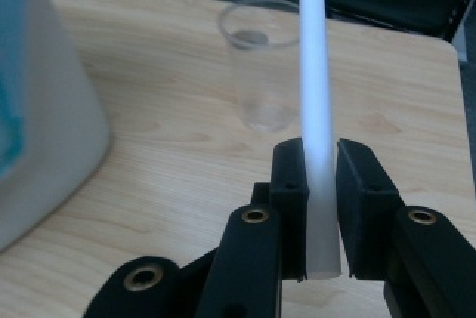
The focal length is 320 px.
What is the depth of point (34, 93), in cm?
18.4
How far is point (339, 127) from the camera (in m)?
0.30
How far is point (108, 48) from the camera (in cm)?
36.7
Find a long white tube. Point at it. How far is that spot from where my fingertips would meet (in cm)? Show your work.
Where the fingertips would meet: pixel (313, 170), depth ≈ 11.2 cm
Long white tube: pixel (315, 71), depth ≈ 13.5 cm
Forward = object depth - fingertip depth = 13.5 - 11.2 = 2.3 cm
Right of the fingertips ≈ 0.3 cm
Down from the fingertips ≈ -4.0 cm
Distance = sqrt(forward^2 + right^2 + down^2) = sqrt(2.3^2 + 0.3^2 + (-4.0)^2) = 4.6 cm
